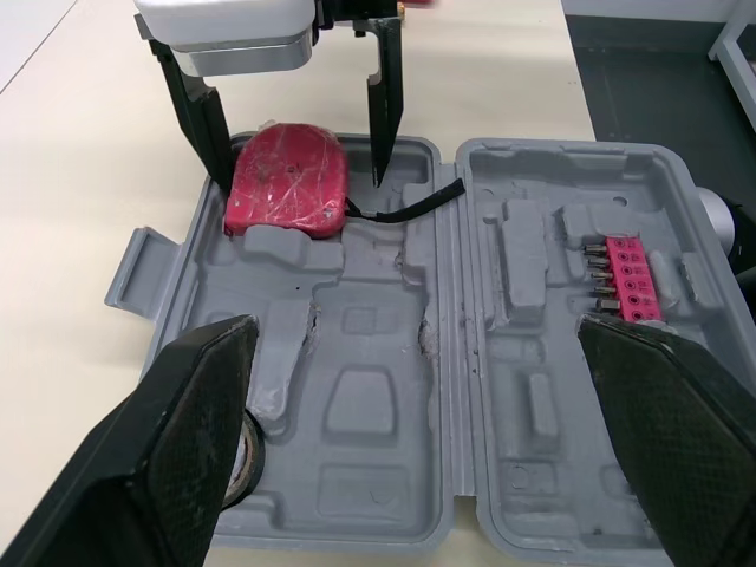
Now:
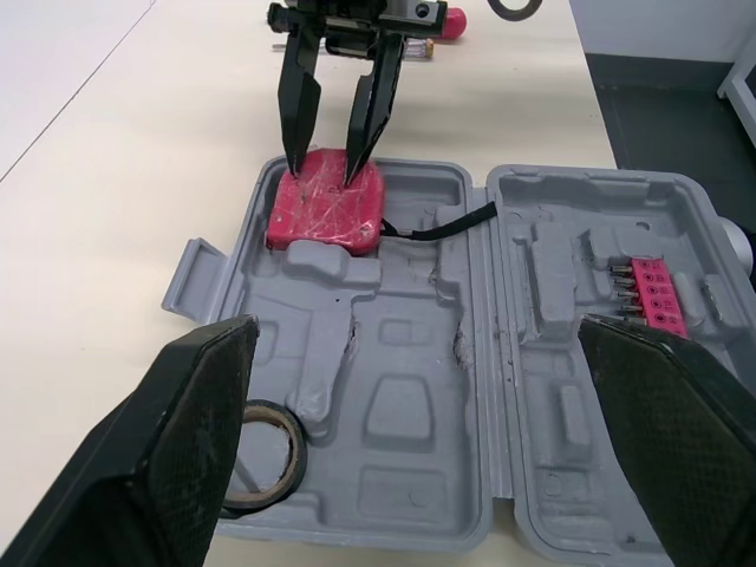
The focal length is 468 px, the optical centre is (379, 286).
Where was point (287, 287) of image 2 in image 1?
[245, 275]
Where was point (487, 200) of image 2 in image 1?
[455, 177]
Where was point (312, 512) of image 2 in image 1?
[266, 516]
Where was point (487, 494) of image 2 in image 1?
[448, 492]
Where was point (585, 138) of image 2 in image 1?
[564, 107]
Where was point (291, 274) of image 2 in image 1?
[248, 262]
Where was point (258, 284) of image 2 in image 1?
[213, 273]
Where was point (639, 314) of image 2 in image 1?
[613, 296]
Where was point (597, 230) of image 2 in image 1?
[571, 207]
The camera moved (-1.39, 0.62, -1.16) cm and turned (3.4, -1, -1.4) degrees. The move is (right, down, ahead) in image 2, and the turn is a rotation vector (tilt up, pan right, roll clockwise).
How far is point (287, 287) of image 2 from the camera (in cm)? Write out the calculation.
In image 1: (245, 275)
Lens distortion: small
Corrected for the turn = (245, 275) rotated by (-3.4, 1, 1.4) degrees = (254, 300)
Parallax in x = 254 − 287 = -33 px
Pixels from centre = 254 − 379 = -125 px
Depth = (focal length × move right − pixels from centre × move ahead) / parallax = (468 × (-1.39) − (-125) × (-1.16)) / (-33) = (-650.52 − 145) / (-33) = -795.52 / (-33) = 24.1 cm
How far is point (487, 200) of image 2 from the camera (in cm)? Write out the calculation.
In image 1: (455, 177)
Lens distortion: small
Corrected for the turn = (455, 177) rotated by (-3.4, 1, 1.4) degrees = (465, 208)
Parallax in x = 465 − 487 = -22 px
Pixels from centre = 465 − 379 = 86 px
Depth = (focal length × move right − pixels from centre × move ahead) / parallax = (468 × (-1.39) − 86 × (-1.16)) / (-22) = (-650.52 − (-99.76)) / (-22) = -550.76 / (-22) = 25.0 cm
